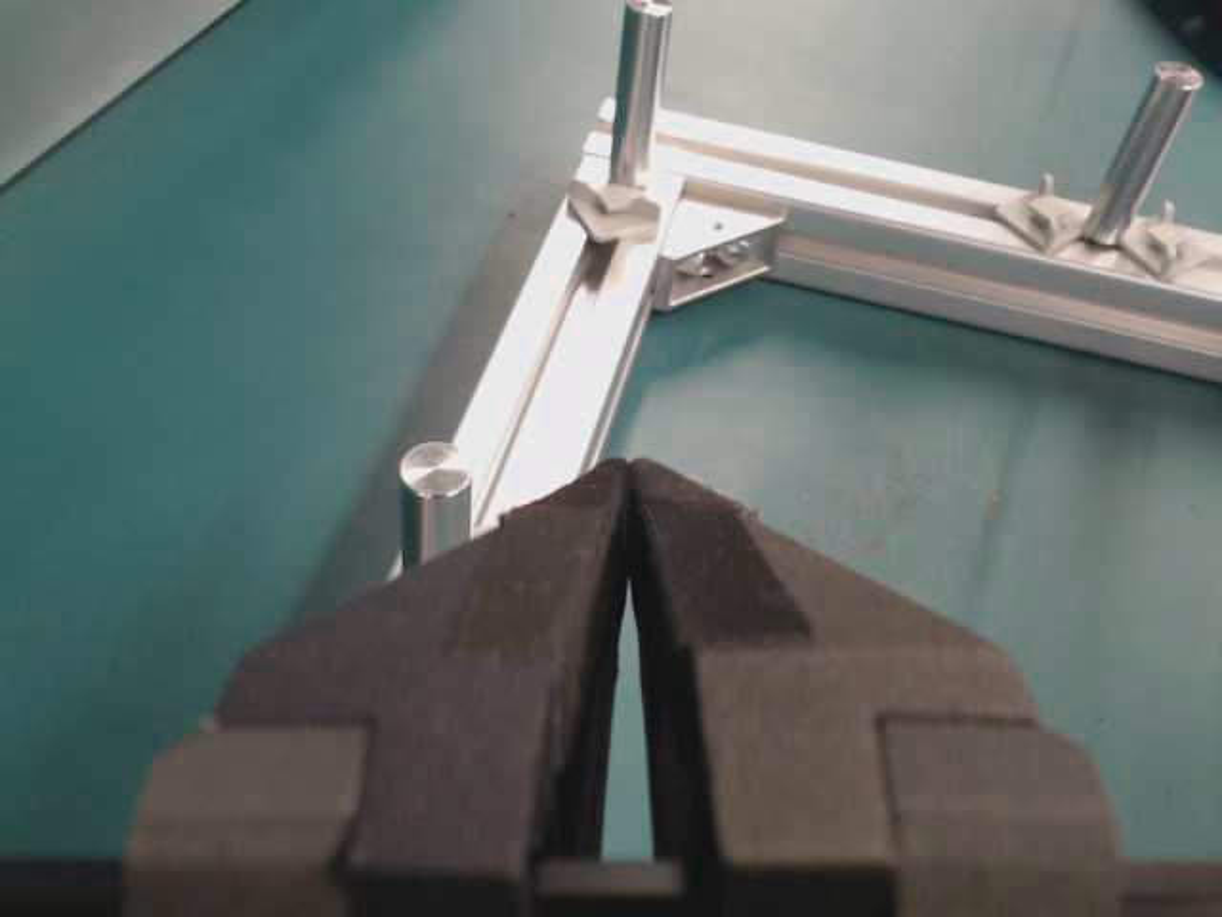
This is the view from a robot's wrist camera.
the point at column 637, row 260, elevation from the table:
0.023 metres
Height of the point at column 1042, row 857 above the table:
0.184 metres
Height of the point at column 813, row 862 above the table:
0.183 metres
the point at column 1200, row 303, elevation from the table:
0.026 metres
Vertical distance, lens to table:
0.233 metres
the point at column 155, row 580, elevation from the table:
0.000 metres
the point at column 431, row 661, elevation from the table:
0.175 metres
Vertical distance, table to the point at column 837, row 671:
0.180 metres
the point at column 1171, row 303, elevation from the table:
0.024 metres
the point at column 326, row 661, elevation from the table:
0.174 metres
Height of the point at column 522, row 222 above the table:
0.000 metres
